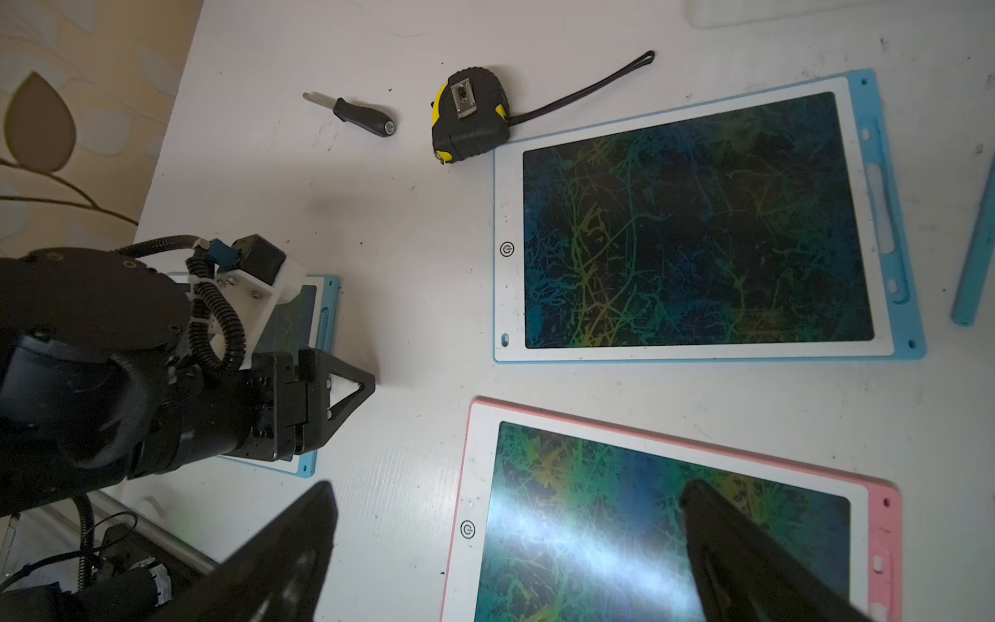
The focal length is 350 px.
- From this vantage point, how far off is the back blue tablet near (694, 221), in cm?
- Roughly 26.4cm
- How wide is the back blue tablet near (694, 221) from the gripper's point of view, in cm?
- Roughly 18.8cm
